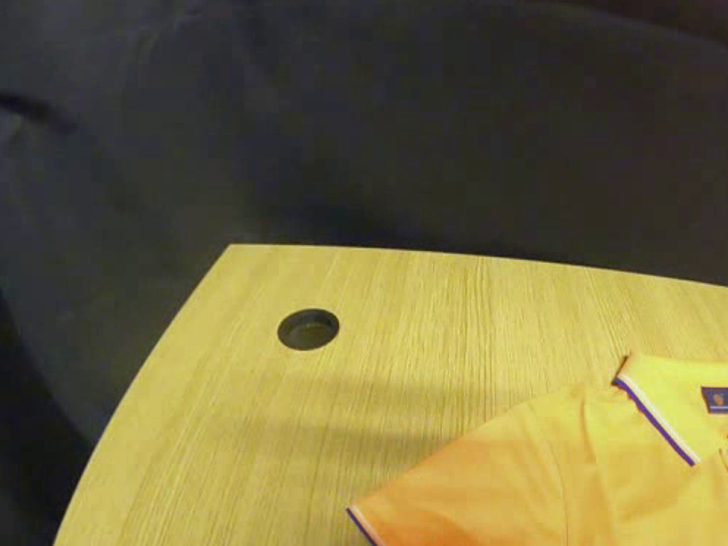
Check if pixel x=391, y=204 is closer to camera than the table near x=231, y=445. (yes/no)
No

Depth estimate for pixel x=376, y=78, please. I need it in centimetres. Number only.
40.6

How far away from the viewer does pixel x=463, y=193 sit, in centimetres? Number only.
47.5

Check: pixel x=523, y=40 nearer than 50 cm to camera? (yes/no)
Yes

Give the depth of pixel x=370, y=489 relative to the camera. I need it in centimetres. Number only.
28.1

